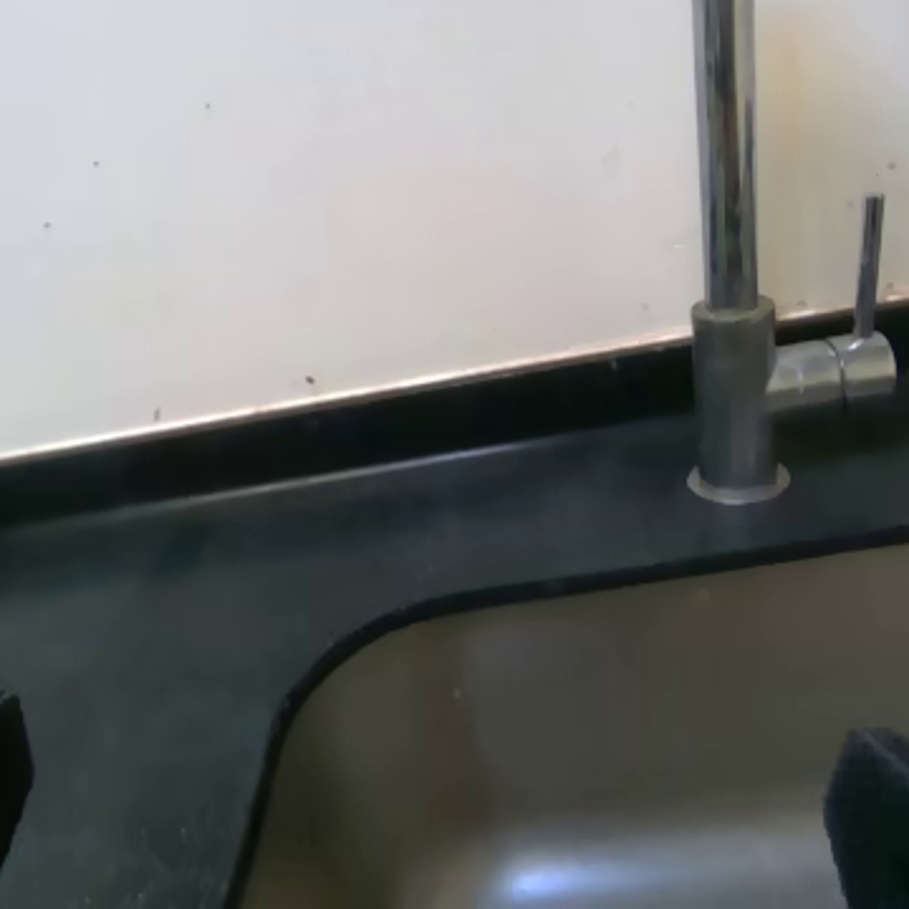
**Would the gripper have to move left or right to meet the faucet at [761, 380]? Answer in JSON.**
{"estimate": "right"}

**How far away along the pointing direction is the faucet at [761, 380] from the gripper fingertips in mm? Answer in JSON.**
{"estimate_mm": 288}

